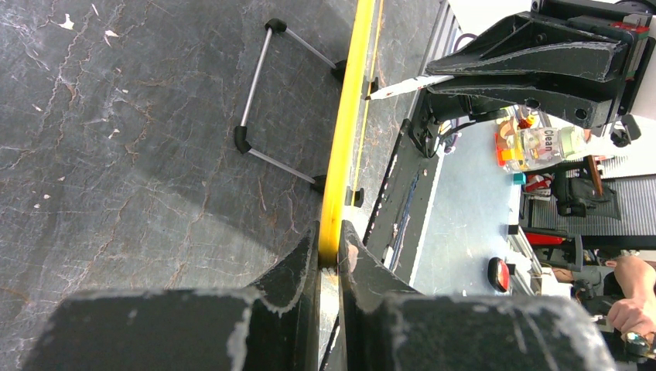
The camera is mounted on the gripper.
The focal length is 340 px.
* **the marker at (x=418, y=83) forward distance from tips along the tool axis:** 0.156 metres
* **fingertip-to-folding metal stand at (x=276, y=26) distance:** 0.285 metres
* **the marker at (x=418, y=83) side relative to gripper (left/right):** right
